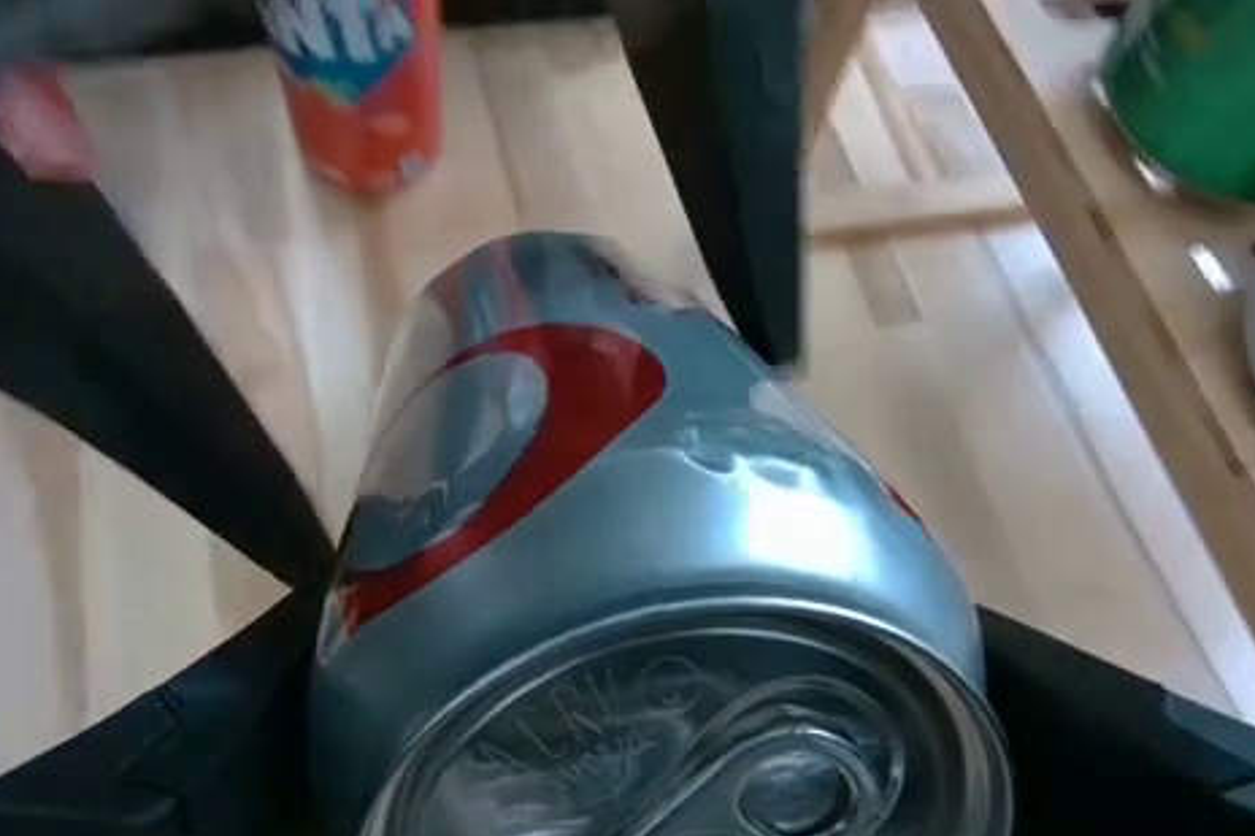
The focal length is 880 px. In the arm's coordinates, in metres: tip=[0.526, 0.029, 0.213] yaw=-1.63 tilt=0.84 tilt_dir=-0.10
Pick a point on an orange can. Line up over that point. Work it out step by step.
Orange can: pixel (361, 77)
Going straight down, the gripper lands at: (654, 625)
Error right in the picture ≈ -0.081 m
Error up in the picture ≈ 0.241 m
Picture right, in the arm's axes = (cos(yaw), sin(yaw)) = (cos(-1.63), sin(-1.63)) = (-0.059, -0.998)
Picture up, in the arm's axes = (-sin(yaw), cos(yaw)) = (0.998, -0.059)
Move = error right × picture right + error up × picture up = -0.081 × (-0.059, -0.998) + 0.241 × (0.998, -0.059) = (0.245, 0.067) m
New position = tip + move = (0.526, 0.029) + (0.245, 0.067) = (0.771, 0.096) m
Distance to move = √(0.245² + 0.067²) = 0.254 m
Lined up already (within 0.02 m)? 0.254 ≥ 0.02, so no
